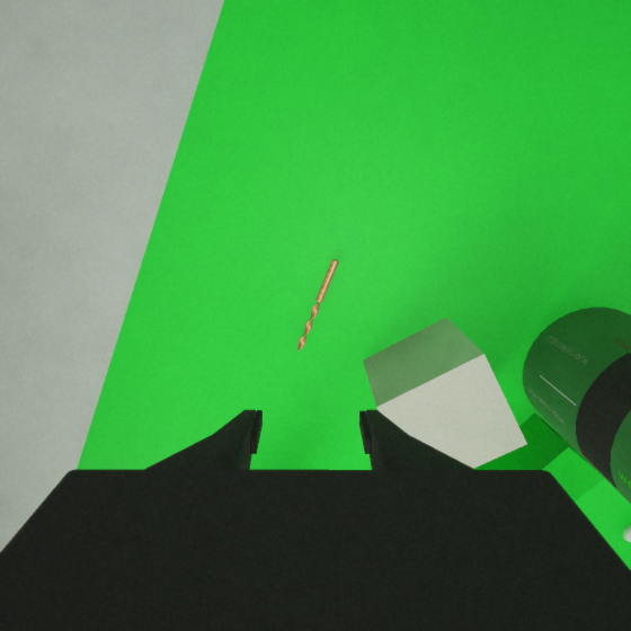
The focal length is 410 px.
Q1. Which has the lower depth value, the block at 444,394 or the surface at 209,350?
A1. The block at 444,394 is closer.

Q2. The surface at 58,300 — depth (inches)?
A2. Close to 8.1 inches.

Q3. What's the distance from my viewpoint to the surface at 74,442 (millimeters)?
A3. Depth: 230 millimeters.

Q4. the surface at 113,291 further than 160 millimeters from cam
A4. yep

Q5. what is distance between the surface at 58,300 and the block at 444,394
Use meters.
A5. It's about 0.190 meters.

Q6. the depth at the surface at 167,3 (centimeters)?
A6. Estimated at 16.8 centimeters.

